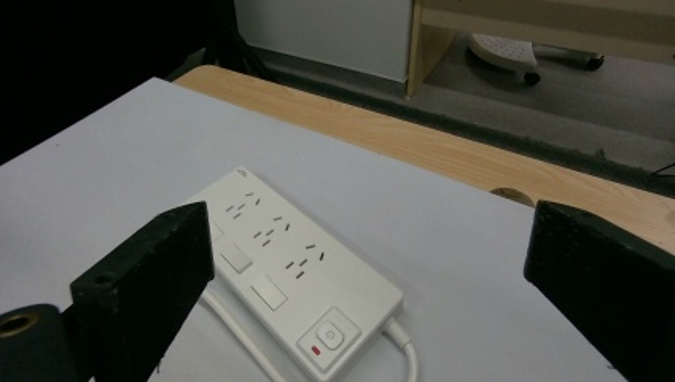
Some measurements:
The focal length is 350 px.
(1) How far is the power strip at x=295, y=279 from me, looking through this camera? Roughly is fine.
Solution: Approx. 27 centimeters.
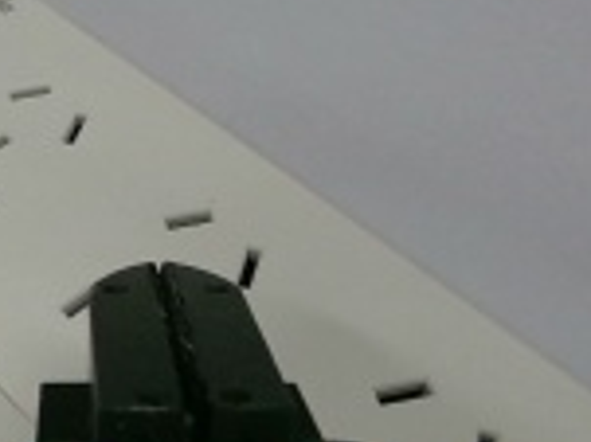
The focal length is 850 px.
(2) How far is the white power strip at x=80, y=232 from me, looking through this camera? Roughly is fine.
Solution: Approx. 14 centimeters.
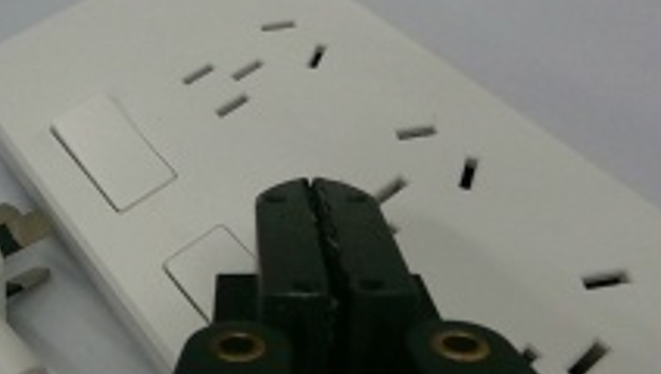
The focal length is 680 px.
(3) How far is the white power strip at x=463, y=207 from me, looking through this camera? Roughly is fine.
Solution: Approx. 13 centimeters.
